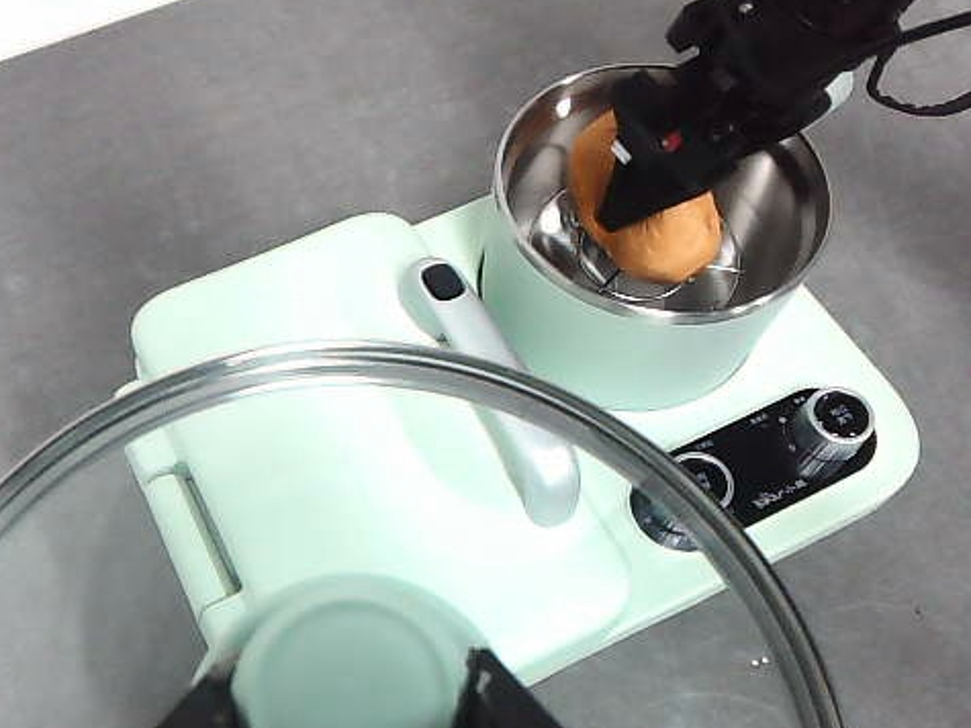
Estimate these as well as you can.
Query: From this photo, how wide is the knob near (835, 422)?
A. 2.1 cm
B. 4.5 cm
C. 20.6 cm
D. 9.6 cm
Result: B.
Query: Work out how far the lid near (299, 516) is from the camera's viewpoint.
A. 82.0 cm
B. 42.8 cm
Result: B.
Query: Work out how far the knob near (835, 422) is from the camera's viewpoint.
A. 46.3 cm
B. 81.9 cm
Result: A.
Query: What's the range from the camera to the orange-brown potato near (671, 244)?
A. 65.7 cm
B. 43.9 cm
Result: B.
